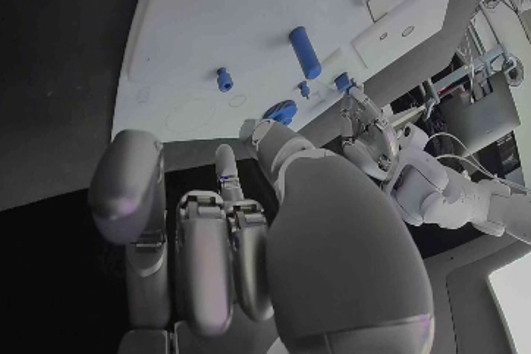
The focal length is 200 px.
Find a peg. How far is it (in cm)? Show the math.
Position in the image: (305, 52)
Edge pixels: (295, 27), (315, 76)
Size in pixels = √((315 − 295)² + (76 − 27)²) = 53 px
True size ≈ 4.1 cm
Depth = focal length × true size / size in pixels = 200 × 4.1 / 53 = 15.5 cm
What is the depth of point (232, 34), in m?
0.133
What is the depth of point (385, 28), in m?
0.201
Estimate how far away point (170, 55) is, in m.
0.120
